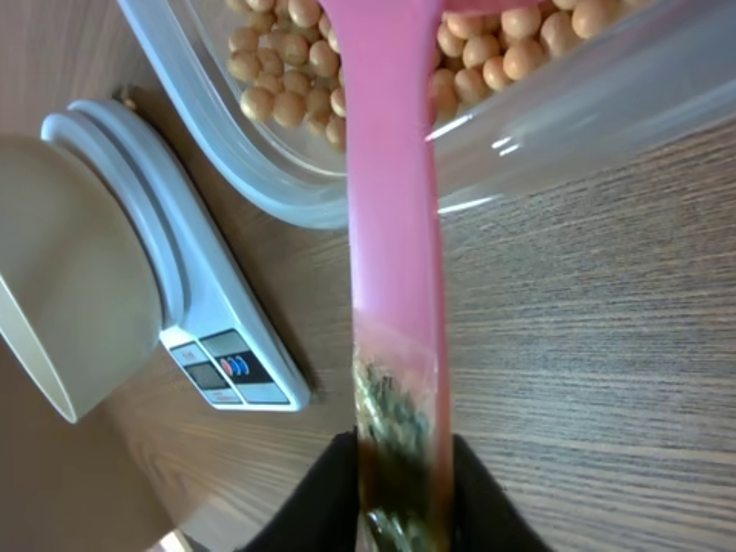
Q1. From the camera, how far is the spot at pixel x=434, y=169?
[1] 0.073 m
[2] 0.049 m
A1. [1]

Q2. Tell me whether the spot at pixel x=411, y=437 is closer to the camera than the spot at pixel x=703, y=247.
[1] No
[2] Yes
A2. [2]

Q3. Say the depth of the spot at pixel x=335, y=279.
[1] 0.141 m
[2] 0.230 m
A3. [2]

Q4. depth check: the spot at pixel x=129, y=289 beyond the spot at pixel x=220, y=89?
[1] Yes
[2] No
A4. [1]

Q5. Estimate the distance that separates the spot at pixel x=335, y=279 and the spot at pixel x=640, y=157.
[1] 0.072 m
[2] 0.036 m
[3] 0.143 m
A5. [3]

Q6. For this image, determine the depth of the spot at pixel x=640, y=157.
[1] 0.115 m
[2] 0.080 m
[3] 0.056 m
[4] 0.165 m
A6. [1]

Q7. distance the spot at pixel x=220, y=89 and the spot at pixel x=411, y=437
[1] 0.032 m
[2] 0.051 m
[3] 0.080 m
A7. [3]

